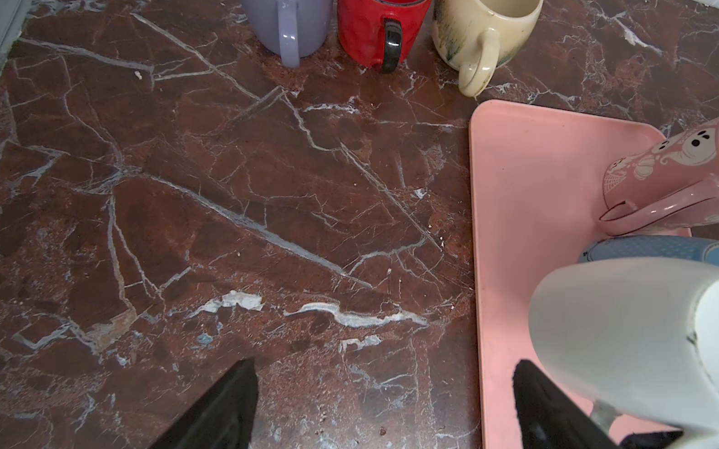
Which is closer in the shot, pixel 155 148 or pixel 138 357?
pixel 138 357

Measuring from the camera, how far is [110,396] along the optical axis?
0.250 metres

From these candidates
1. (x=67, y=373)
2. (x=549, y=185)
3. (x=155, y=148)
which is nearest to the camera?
(x=67, y=373)

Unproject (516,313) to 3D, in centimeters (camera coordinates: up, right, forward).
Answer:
(-8.0, 15.4, 29.0)

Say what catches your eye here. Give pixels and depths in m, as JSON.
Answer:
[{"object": "blue mug", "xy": [662, 248], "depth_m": 0.233}]

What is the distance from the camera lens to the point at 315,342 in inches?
10.63

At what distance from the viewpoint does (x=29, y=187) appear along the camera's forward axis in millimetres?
269

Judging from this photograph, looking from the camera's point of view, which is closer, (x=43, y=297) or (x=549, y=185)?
(x=43, y=297)

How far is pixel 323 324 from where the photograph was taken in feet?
0.896

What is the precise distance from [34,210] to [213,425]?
0.965 ft

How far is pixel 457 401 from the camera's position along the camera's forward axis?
0.273m

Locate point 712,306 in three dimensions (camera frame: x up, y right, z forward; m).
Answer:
(-0.031, 0.143, 0.112)

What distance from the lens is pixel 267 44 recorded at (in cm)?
29.6

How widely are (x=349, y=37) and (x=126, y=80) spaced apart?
206 mm

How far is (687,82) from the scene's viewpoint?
1.248 feet

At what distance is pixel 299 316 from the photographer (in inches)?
10.72

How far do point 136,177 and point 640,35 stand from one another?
0.634 meters

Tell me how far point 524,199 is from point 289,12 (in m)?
0.277
